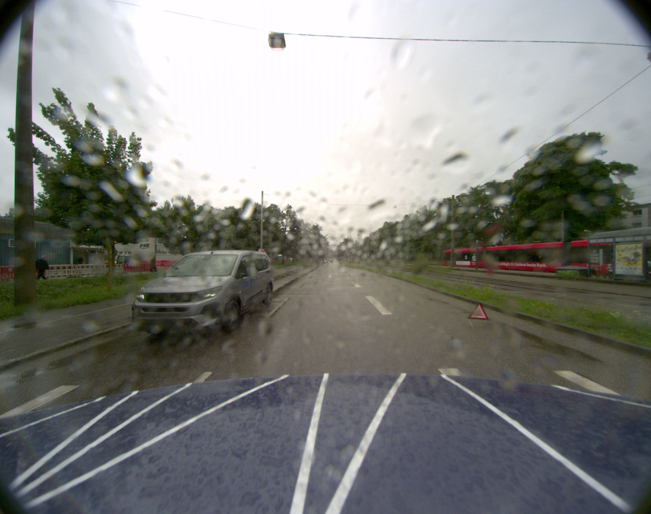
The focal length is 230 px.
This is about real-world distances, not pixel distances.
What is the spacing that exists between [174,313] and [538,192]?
45143 mm

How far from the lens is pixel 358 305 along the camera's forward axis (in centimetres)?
790

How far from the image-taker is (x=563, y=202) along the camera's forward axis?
106ft

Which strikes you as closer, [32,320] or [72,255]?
[32,320]

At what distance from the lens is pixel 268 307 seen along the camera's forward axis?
25.4 ft

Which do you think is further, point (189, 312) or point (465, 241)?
point (465, 241)

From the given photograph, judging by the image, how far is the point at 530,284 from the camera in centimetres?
1525

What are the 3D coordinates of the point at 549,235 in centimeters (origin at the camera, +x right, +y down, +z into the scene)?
(3180, -351, 3261)

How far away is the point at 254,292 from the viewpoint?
6.22 metres

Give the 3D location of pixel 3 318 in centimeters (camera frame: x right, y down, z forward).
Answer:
(-842, 152, 595)

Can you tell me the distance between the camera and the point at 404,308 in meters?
7.27

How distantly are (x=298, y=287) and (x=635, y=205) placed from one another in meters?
64.6

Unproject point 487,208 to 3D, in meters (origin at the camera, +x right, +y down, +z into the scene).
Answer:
(33.53, -10.56, 47.63)

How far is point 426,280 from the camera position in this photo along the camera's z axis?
1394 centimetres

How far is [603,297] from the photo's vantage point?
10.5m

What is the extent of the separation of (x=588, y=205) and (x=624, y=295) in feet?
98.8

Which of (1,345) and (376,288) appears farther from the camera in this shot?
(376,288)

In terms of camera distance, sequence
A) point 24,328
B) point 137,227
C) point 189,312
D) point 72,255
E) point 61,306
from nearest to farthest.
point 189,312, point 24,328, point 61,306, point 137,227, point 72,255

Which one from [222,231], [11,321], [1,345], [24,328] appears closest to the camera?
[1,345]

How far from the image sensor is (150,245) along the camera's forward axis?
44.7 m

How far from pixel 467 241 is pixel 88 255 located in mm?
63271

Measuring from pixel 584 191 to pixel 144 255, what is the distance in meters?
74.9

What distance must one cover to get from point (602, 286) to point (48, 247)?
49.6 m
